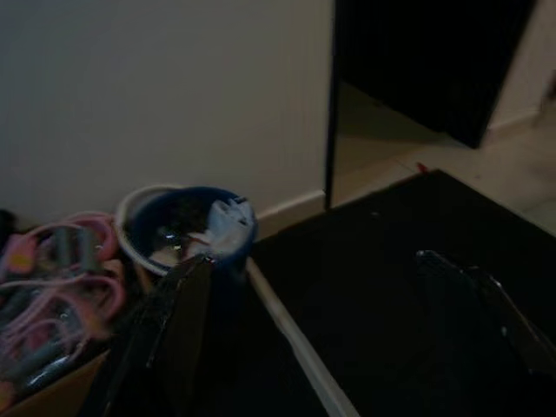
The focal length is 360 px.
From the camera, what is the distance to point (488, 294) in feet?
0.261

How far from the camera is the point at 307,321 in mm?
979

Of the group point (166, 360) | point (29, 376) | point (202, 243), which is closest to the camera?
point (166, 360)

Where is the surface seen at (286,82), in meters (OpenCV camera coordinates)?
(0.006, -0.335, 0.968)

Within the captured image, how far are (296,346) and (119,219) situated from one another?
0.541 m

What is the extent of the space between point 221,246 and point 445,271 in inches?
31.40

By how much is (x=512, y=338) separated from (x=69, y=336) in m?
0.737

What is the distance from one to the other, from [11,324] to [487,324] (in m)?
0.804

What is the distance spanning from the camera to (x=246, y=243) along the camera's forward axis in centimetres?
85.2

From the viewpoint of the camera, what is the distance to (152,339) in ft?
0.232

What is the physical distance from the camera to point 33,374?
598 millimetres

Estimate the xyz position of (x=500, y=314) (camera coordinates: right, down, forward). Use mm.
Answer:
(45, 23, 75)

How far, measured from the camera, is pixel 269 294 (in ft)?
3.409

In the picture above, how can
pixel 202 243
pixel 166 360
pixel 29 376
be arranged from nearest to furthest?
pixel 166 360, pixel 29 376, pixel 202 243

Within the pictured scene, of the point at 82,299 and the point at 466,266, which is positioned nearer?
the point at 466,266

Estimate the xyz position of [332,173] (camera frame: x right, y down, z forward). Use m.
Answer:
(0.169, -0.117, 1.256)

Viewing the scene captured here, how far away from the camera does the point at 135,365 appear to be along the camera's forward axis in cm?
6.6

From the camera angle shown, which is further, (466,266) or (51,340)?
(51,340)

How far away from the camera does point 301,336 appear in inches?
37.32

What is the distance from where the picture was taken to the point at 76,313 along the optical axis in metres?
0.662

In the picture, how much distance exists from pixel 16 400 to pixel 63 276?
21.4 cm

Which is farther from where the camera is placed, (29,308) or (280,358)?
(280,358)

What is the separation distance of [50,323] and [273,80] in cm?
73.8
